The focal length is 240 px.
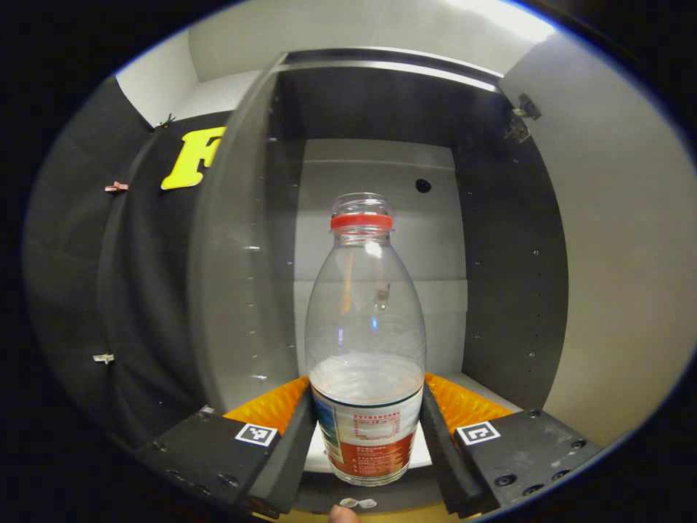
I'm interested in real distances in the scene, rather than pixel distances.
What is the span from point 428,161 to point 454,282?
0.326 meters

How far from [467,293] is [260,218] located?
419mm

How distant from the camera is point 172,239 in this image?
582 millimetres

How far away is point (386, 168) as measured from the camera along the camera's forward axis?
0.480m

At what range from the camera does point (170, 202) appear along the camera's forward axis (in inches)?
23.45

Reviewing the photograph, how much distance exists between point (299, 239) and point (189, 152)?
2.202 ft

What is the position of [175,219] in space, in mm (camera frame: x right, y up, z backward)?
(-566, 156, -591)

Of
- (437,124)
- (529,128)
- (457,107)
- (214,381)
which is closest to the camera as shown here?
(214,381)

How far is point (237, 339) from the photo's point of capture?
0.187 metres

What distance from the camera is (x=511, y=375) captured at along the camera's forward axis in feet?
0.833

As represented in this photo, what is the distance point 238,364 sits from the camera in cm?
17.9

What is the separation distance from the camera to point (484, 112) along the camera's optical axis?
290 millimetres

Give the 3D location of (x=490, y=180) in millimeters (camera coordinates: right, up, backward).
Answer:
(253, 168, -339)

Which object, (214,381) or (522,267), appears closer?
(214,381)

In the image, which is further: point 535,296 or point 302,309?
point 302,309

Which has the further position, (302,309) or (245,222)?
(302,309)

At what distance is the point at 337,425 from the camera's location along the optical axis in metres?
0.092

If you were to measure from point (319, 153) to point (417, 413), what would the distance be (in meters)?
0.546

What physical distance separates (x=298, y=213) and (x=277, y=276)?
0.615 feet

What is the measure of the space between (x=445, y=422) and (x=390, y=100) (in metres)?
0.477

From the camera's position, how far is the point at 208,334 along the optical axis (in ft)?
0.464

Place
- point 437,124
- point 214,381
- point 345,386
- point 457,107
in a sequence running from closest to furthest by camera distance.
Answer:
point 345,386 < point 214,381 < point 457,107 < point 437,124

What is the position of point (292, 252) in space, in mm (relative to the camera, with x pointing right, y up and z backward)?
(-105, 19, -430)
